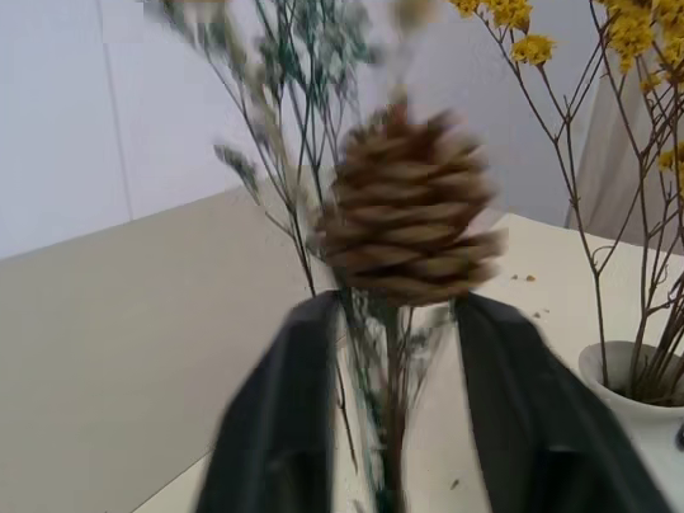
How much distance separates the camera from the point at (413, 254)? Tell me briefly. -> The distance between the lens and the point at (413, 254) is 88 mm.
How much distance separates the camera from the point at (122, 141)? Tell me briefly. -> The distance between the lens and the point at (122, 141) is 593 mm.
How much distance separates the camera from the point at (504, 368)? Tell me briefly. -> The distance between the lens and the point at (504, 368) is 73 mm.
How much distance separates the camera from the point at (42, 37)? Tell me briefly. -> The distance between the lens and the point at (42, 37) is 498 mm.
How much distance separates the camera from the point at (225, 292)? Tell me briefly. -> The distance between the lens and the point at (225, 292) is 516 mm.
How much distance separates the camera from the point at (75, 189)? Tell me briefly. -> The distance between the lens and the point at (75, 189) is 562 mm.
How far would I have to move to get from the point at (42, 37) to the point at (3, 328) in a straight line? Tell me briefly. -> distance from the point at (42, 37) to the point at (3, 328) is roughly 288 mm
